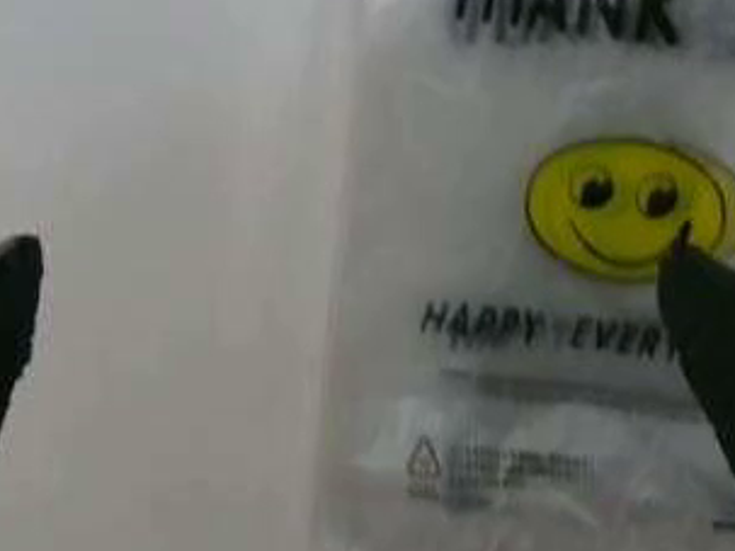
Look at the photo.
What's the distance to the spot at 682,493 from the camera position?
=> 47.7 centimetres.
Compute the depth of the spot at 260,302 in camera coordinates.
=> 47.2 centimetres.
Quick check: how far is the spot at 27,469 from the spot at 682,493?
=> 39.2 centimetres.
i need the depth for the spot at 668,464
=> 47.7 centimetres.
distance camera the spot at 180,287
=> 45.8 centimetres.
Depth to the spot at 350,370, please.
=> 45.1 centimetres.
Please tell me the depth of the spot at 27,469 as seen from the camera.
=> 46.7 centimetres.
